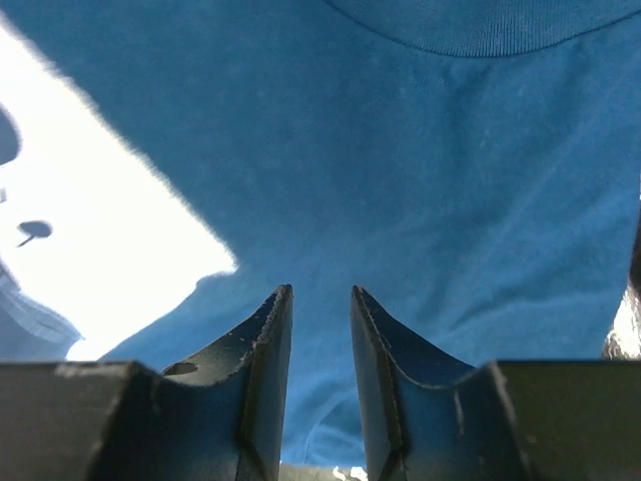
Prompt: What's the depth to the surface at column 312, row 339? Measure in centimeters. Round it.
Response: Around 19 centimeters.

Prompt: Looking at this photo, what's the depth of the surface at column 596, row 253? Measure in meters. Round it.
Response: The surface at column 596, row 253 sits about 0.17 meters away.

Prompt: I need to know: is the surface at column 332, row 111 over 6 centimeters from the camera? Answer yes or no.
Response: Yes

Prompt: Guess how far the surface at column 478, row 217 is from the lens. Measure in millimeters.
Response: That's 161 millimeters.

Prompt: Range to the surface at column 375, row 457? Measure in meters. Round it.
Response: Roughly 0.09 meters.

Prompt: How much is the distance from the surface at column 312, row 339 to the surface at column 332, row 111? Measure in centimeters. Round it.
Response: approx 11 centimeters

